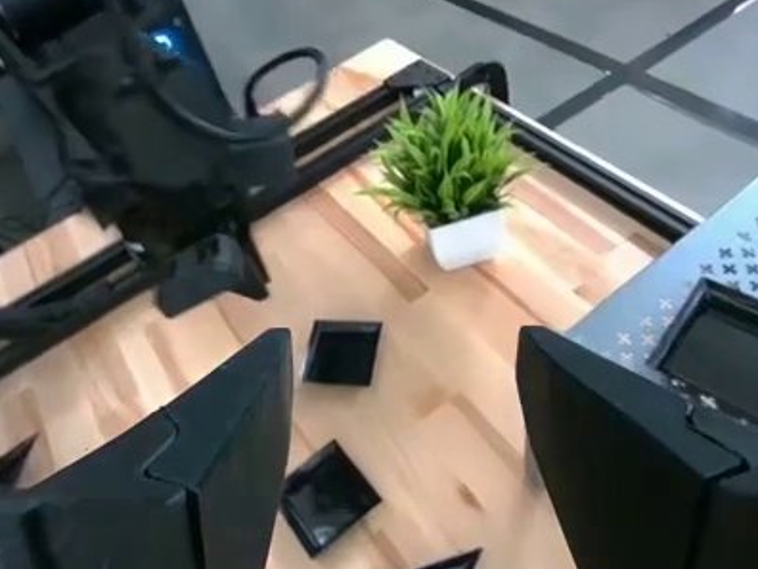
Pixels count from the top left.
1. To put the deep black square plate at 743,351 dead centre, is aiming the camera a bit more to the right the correct fix?
yes
2. Which side edge of the image, right or left, would the deep black square plate at 743,351 reach if pushed sideways along the longest route out?
left
